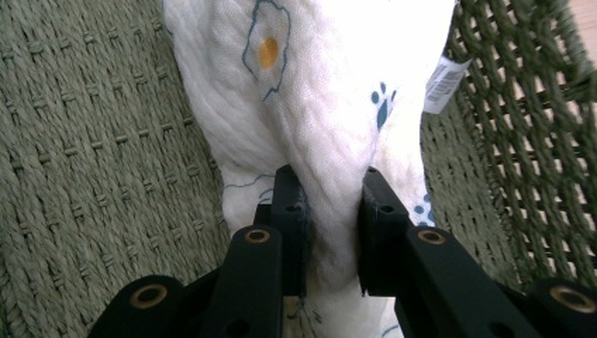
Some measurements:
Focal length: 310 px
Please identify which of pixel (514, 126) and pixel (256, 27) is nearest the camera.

pixel (256, 27)

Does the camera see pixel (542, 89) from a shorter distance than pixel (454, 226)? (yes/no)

yes

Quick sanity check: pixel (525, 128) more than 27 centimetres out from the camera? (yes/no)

no

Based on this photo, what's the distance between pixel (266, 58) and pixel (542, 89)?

13.7 centimetres

